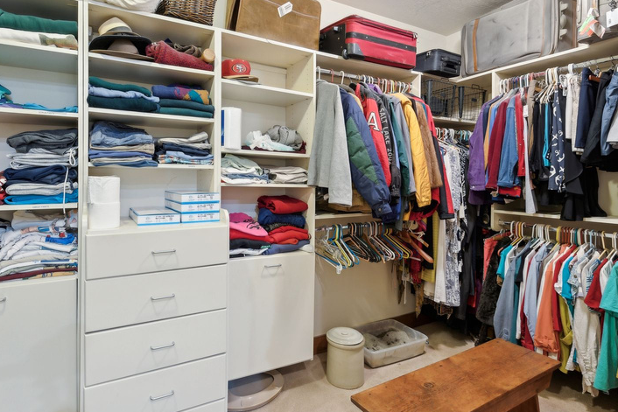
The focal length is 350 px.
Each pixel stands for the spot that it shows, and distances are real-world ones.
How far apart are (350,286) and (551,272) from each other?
1248mm

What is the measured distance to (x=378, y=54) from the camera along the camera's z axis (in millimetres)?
2258

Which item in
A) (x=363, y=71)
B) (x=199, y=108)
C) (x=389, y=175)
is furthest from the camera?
(x=363, y=71)

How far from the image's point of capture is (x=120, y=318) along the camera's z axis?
140cm

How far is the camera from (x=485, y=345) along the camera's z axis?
6.20 feet

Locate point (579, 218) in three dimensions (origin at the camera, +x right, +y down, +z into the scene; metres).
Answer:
(1.55, 0.06, 2.23)

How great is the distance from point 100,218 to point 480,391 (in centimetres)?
171

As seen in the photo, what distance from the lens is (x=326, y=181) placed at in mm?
1988

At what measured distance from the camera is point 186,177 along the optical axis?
2016 mm

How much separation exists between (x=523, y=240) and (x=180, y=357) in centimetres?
232

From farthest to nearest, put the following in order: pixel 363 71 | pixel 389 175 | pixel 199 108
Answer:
pixel 363 71, pixel 389 175, pixel 199 108

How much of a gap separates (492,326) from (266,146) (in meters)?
2.16

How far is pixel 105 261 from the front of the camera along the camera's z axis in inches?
53.3

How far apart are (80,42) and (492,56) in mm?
2607

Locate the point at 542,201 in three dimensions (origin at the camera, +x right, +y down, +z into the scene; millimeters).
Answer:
(1421, -38, 2339)

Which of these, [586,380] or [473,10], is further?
[473,10]

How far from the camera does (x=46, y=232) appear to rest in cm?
153

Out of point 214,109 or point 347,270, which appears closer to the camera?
point 214,109

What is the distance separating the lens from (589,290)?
2083 millimetres

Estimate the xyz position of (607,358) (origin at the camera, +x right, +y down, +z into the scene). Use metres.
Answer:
(1.54, 0.79, 2.07)

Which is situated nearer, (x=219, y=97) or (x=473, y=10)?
(x=219, y=97)

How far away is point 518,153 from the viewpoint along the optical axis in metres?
2.30

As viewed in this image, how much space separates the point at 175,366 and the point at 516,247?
224 cm
